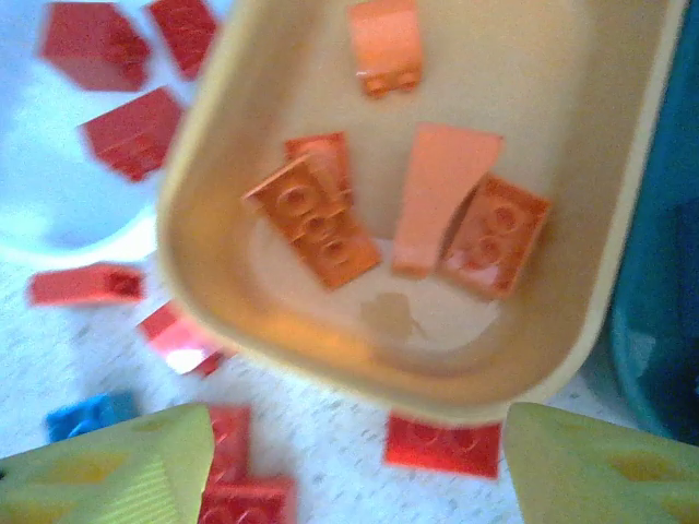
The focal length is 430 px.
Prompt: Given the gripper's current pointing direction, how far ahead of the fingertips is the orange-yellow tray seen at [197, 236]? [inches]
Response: 3.8

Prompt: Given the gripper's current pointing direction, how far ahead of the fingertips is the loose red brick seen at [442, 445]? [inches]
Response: 2.3

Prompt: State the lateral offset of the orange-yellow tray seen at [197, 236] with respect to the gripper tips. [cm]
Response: left: 6.6

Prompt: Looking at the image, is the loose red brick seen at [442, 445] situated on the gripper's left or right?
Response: right

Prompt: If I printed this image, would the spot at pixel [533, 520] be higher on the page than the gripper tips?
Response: no

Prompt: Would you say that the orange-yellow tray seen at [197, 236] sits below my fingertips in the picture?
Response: no

